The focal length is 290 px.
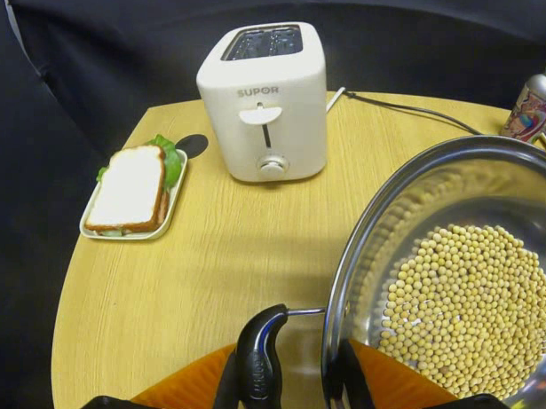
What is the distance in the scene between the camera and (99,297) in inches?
10.25

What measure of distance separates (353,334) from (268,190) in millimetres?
215

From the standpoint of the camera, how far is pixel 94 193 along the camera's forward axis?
0.318 m

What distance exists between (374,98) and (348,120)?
95 millimetres

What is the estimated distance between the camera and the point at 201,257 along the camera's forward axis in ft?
0.916

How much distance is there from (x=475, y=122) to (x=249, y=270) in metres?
0.447

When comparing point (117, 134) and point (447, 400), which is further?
point (117, 134)

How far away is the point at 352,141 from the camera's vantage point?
367mm

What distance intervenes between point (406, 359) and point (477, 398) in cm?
10.1

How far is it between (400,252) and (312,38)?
0.843ft

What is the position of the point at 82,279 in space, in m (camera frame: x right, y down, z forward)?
(-0.235, 0.095, 0.278)

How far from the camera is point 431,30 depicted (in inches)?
14.74

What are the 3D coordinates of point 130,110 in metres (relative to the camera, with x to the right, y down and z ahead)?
(-0.324, -0.245, 0.552)

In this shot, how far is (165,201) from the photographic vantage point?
12.26 inches

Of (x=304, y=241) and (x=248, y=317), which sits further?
(x=304, y=241)

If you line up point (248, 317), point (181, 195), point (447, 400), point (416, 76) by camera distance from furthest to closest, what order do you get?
point (416, 76), point (181, 195), point (248, 317), point (447, 400)

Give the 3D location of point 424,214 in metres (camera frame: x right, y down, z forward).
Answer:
(0.103, 0.006, 0.174)

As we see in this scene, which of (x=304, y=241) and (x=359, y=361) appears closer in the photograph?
(x=359, y=361)

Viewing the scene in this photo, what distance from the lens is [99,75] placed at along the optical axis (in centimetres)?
46.3

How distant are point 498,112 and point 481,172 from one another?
1.414 ft

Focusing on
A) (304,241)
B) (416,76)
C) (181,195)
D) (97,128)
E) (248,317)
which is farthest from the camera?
(97,128)

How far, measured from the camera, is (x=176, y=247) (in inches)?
11.45

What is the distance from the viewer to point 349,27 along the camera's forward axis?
401mm
